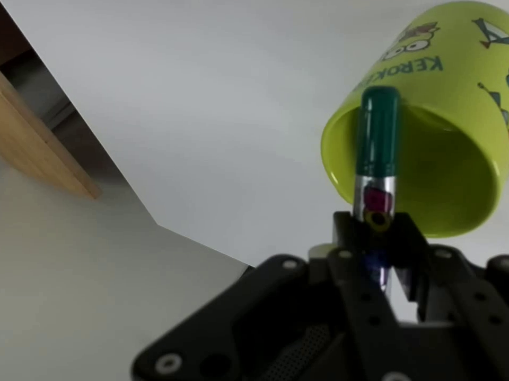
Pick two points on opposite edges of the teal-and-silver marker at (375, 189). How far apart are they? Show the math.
Actual span ≈ 1.6 cm
Endpoints: (355, 188), (395, 190)
Span in pixels = sqrt((395 - 355)^2 + (190 - 188)^2) = 40 px
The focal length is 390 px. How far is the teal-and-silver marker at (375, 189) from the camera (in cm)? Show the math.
Distance = focal length * actual span / span in pixels = 390 * 1.6 / 40 = 15.6 cm
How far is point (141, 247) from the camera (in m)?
1.101
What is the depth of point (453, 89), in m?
0.162
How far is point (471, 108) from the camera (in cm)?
15.8
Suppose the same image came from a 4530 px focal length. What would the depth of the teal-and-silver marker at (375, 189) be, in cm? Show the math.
Distance = focal length * actual span / span in pixels = 4530 * 1.6 / 40 = 181.2 cm
